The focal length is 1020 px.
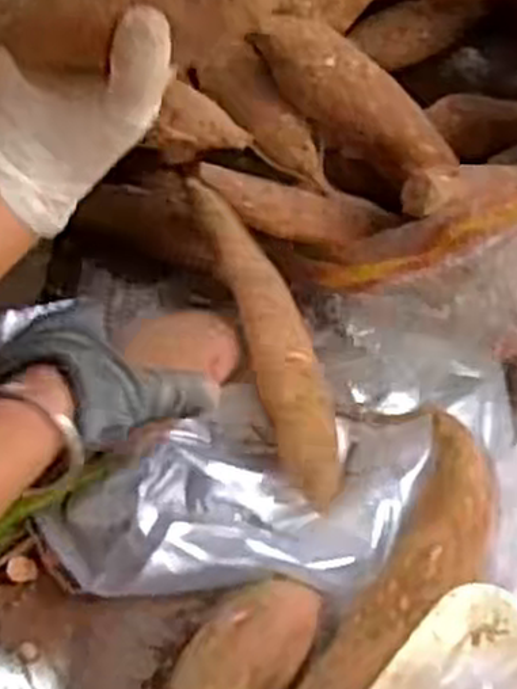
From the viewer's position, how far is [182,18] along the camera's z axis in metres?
0.402

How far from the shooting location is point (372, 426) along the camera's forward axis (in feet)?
1.936

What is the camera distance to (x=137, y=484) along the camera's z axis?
563mm

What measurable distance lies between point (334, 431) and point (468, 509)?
0.080 metres

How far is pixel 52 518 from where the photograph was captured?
583mm

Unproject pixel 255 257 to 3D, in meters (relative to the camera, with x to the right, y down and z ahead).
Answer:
(-0.002, -0.048, 0.557)

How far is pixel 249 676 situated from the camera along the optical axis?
0.511m

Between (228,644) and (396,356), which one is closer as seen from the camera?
(228,644)

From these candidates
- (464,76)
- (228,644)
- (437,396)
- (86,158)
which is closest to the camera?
(86,158)

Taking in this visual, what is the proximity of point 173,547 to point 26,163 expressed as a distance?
0.220 metres

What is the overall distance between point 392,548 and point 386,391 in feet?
0.303

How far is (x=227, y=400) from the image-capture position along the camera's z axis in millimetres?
599

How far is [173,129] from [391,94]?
0.430 ft

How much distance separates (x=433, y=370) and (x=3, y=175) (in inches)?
10.96

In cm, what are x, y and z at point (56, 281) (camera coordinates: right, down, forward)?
(-13.0, -4.1, 65.3)

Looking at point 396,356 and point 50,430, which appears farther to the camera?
point 396,356

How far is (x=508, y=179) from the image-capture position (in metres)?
0.555

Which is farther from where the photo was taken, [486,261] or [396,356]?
[396,356]

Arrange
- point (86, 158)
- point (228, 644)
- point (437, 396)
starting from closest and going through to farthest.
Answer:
point (86, 158) < point (228, 644) < point (437, 396)

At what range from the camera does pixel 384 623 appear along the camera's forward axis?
52.2cm

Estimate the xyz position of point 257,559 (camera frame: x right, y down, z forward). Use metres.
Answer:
(-0.001, 0.108, 0.543)

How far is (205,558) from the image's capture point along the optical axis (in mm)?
543

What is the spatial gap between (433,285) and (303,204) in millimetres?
85
